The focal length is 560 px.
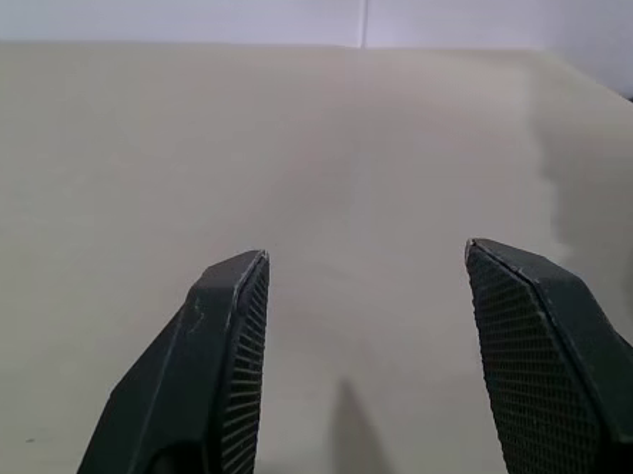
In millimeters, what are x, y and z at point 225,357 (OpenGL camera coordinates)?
(-11, -14, -68)

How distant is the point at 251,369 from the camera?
0.257ft

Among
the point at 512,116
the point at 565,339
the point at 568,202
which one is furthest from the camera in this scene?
the point at 512,116

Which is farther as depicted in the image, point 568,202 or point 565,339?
point 568,202

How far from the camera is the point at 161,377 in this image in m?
0.07

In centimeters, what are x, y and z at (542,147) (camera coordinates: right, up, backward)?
(16.0, 6.4, -39.4)

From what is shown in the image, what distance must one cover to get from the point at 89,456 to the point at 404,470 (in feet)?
0.41

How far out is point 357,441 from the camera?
0.18m

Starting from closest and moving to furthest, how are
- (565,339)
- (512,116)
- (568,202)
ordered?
(565,339), (568,202), (512,116)

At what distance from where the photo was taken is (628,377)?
6.2cm

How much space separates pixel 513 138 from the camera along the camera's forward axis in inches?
16.00

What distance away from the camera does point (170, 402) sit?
0.06 m

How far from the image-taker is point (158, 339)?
71 millimetres

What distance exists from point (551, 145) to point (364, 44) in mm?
266

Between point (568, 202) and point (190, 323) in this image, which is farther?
point (568, 202)

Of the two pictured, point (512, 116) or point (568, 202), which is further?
point (512, 116)

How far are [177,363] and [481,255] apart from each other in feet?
0.18

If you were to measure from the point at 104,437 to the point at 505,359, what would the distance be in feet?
0.18

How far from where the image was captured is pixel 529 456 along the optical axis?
7.6 centimetres

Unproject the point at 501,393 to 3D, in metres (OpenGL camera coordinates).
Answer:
(0.028, -0.024, -0.087)

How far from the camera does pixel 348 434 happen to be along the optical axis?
178 mm

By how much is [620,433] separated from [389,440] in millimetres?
125
